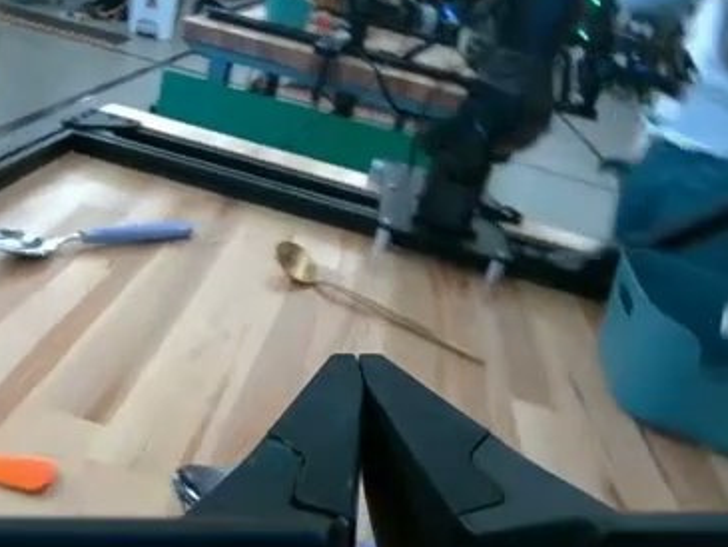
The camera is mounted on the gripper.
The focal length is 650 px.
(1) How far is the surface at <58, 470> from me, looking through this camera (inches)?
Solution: Maybe 10.9 in.
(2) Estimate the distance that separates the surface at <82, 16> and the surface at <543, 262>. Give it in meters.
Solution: 5.389 m or so.
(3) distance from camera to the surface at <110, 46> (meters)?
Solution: Approximately 4.830 m.
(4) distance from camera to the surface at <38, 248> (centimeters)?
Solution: The depth is 42.2 cm.
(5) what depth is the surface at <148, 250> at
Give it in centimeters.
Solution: Somewhere near 47.6 cm.
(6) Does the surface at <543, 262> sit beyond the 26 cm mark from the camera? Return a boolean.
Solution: true
